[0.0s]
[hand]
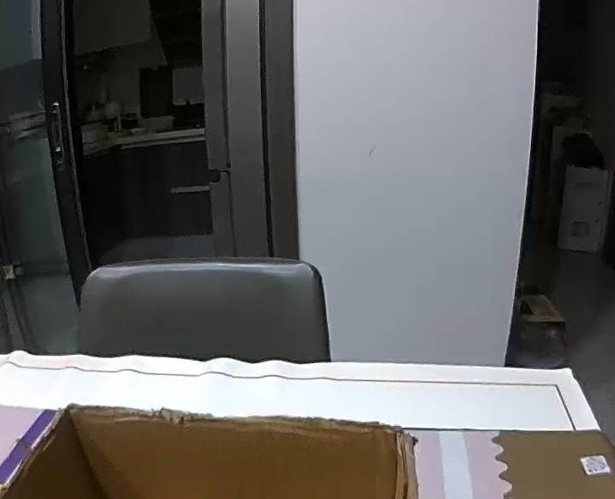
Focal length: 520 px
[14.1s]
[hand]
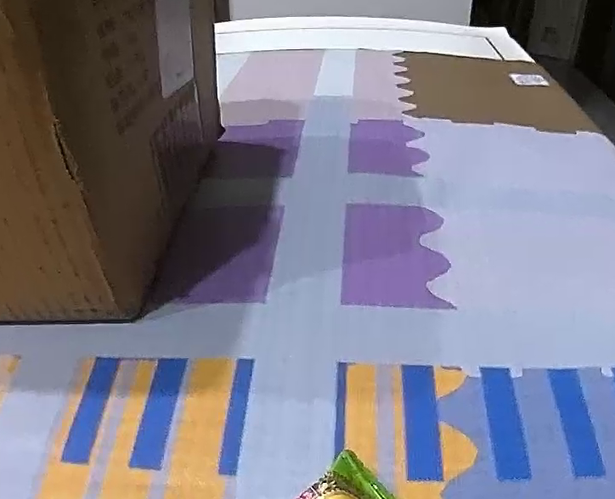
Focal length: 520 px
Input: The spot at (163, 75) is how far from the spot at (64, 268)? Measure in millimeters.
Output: Approximately 77 millimetres.
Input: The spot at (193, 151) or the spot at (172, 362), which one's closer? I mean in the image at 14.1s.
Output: The spot at (172, 362).
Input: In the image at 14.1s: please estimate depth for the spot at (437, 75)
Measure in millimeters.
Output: Approximately 366 millimetres.
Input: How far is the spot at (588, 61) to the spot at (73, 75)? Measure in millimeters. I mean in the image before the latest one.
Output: Approximately 3213 millimetres.
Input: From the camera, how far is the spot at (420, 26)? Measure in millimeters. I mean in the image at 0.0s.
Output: Approximately 1168 millimetres.
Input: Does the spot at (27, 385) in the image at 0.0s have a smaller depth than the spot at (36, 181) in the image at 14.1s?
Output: No.
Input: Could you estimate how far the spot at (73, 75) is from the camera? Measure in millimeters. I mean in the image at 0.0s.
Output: Approximately 1482 millimetres.
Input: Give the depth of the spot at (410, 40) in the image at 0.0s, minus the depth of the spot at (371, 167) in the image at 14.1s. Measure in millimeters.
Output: 938 millimetres.
